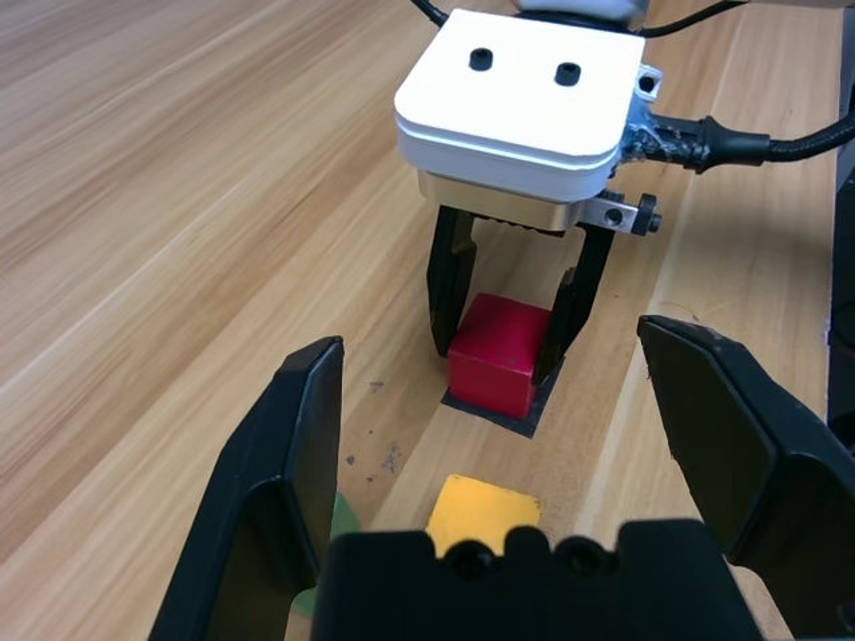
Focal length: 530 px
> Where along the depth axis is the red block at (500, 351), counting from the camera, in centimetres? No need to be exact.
25 cm
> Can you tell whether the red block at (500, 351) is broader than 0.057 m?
No
